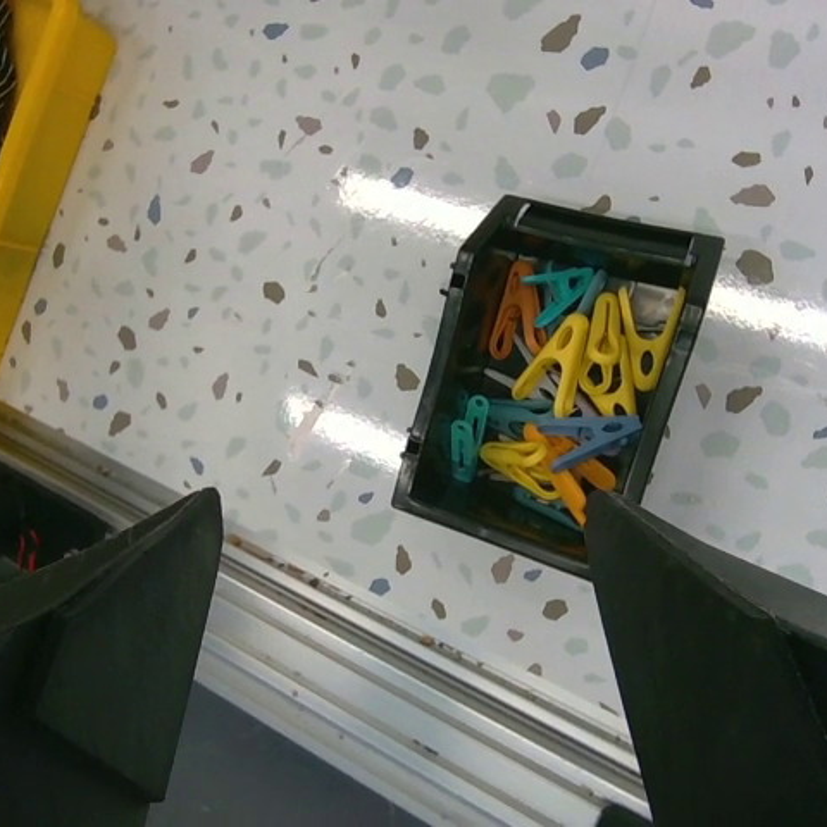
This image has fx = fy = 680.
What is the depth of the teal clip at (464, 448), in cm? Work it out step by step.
Actual span ≈ 5.2 cm
Edge pixels: (458, 479), (475, 394)
Span in pixels = √((475 - 458)² + (479 - 394)²) = 87 px
Distance from the camera = focal length · actual span / span in pixels = 680 · 5.2 / 87 = 40.6 cm
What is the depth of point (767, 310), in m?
0.36
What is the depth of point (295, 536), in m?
0.48
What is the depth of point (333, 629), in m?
0.47
